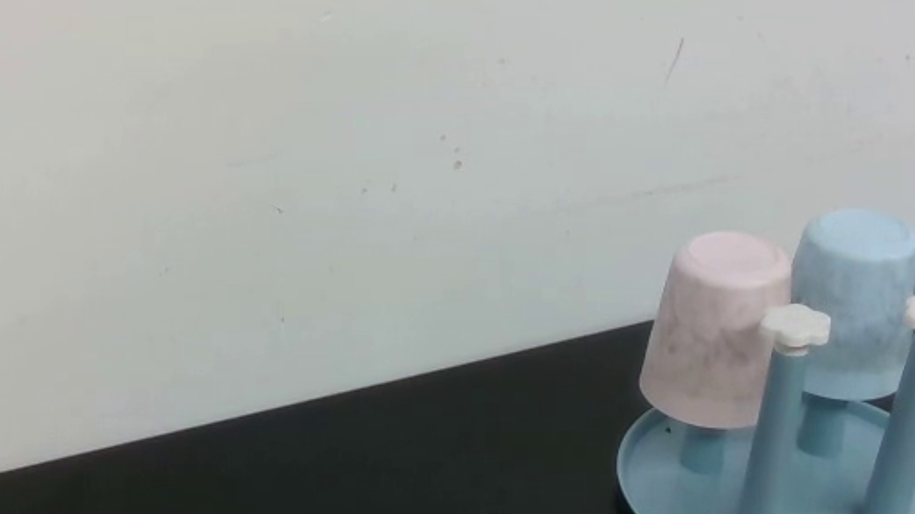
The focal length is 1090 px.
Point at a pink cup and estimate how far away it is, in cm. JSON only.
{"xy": [705, 360], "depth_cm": 57.1}
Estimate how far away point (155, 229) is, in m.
0.623
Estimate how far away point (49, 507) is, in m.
0.629
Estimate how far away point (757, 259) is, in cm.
56.8
